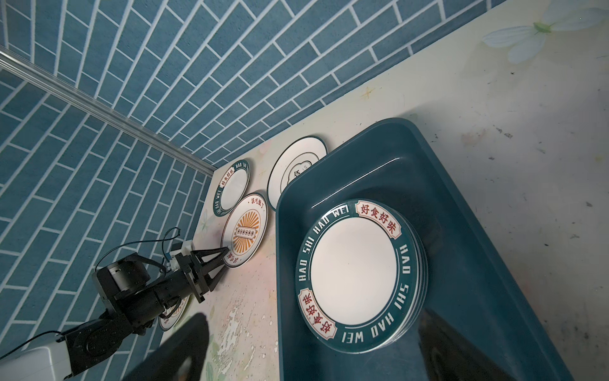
<question>Is the lettered-rim plate near x=246, y=224 closer to the camera than the teal-lettered plate near x=360, y=264? Answer closer if so, farther if not.</question>
<answer>Farther.</answer>
<question>Getting the lettered-rim plate near x=246, y=224 to the teal-lettered plate near x=360, y=264 means moving it which way on screen, right or left?</question>
<answer>Right.</answer>
<question>Is the teal-lettered plate near x=360, y=264 narrow enough for the jaws at an opening of 0.09 metres?</question>
<answer>No.</answer>
